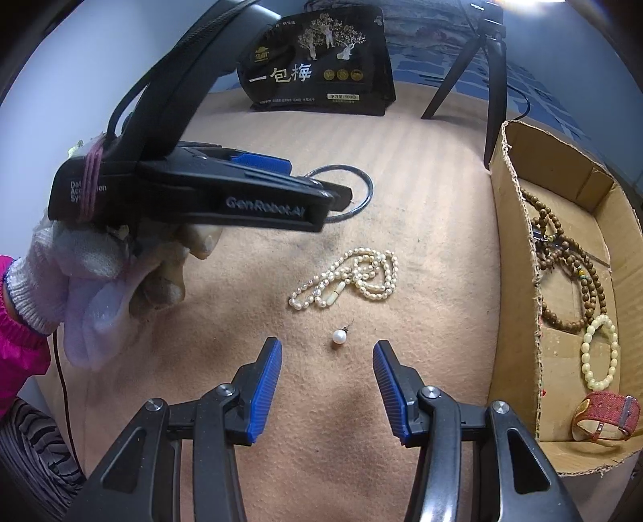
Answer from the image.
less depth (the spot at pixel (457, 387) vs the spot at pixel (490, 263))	The spot at pixel (457, 387).
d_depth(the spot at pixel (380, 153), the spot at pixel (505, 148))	10.4 cm.
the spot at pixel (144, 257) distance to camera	10.1 cm.
